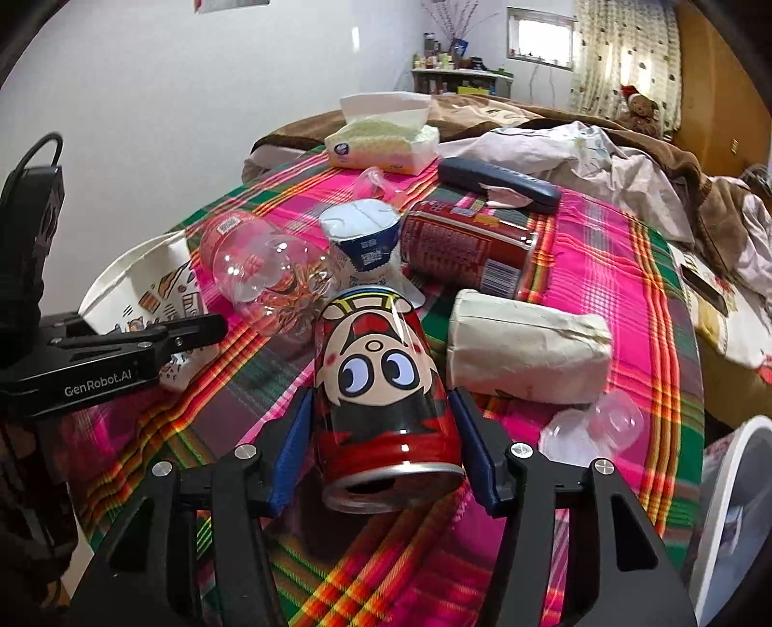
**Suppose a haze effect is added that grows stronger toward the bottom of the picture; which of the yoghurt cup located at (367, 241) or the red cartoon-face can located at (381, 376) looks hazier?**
the red cartoon-face can

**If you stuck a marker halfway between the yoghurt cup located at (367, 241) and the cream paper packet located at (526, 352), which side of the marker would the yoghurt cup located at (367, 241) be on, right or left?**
left

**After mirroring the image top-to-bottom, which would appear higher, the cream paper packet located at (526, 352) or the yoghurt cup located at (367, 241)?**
the cream paper packet

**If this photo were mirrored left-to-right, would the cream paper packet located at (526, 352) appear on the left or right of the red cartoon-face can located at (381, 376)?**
left

